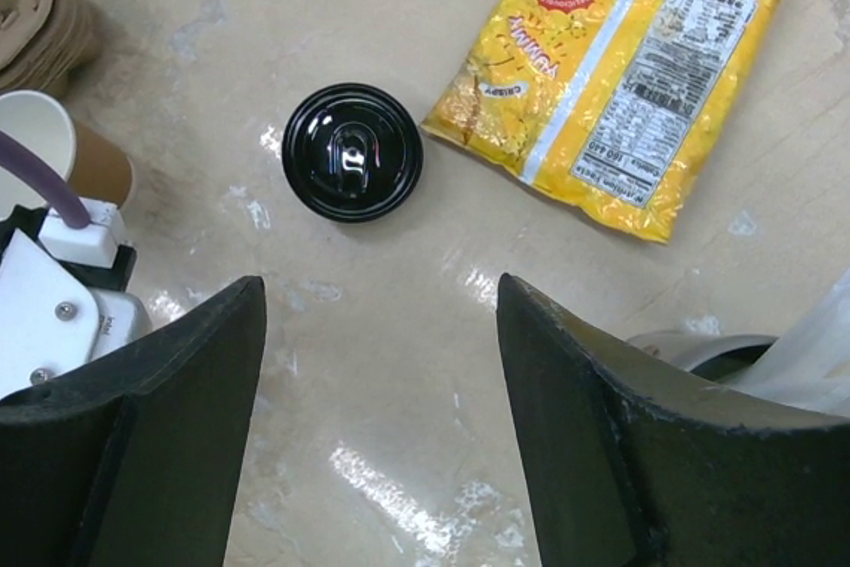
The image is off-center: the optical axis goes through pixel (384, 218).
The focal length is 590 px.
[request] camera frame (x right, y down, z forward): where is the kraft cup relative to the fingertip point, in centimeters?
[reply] [-19.5, -5.6, 23.4]
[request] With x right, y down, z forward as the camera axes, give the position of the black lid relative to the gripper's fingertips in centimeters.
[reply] [-2.1, -7.0, 23.8]
